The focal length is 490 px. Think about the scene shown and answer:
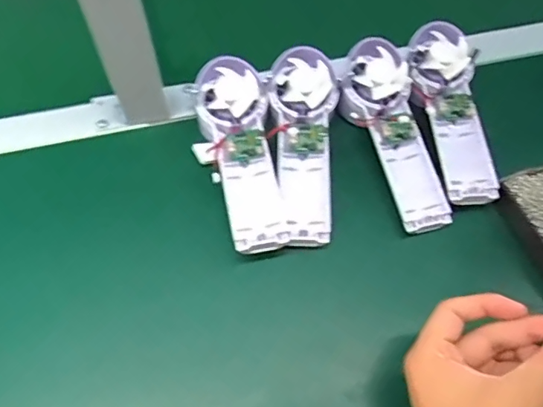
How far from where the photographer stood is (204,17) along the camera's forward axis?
4.408ft

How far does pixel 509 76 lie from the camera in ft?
1.892

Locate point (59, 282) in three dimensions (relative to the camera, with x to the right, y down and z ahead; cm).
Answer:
(-21.1, 7.9, 48.7)

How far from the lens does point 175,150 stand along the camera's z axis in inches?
17.43

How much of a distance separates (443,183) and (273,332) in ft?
0.698

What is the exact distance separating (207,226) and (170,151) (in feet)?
0.248

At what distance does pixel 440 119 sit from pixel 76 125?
339 millimetres

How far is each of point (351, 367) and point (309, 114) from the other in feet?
0.797

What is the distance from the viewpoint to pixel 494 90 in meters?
0.627

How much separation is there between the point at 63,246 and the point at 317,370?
27.7cm

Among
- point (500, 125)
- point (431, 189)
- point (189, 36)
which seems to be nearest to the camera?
point (431, 189)

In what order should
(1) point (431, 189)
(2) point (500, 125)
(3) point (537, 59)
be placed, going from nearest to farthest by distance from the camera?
(1) point (431, 189), (3) point (537, 59), (2) point (500, 125)

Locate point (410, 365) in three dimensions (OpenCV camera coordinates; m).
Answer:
(0.085, 0.099, 0.300)

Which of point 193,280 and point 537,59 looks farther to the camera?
point 537,59

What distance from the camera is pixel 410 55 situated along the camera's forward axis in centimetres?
45.8

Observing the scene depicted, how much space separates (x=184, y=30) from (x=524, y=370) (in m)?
1.338

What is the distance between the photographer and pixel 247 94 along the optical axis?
427mm

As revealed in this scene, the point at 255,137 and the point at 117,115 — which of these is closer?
the point at 255,137

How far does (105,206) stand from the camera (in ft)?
1.551

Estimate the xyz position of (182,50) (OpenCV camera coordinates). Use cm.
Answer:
(-26.9, -46.2, 148.7)

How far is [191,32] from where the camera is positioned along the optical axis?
140.1 cm

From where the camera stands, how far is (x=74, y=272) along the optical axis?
488mm

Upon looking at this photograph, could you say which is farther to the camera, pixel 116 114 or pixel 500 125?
pixel 500 125
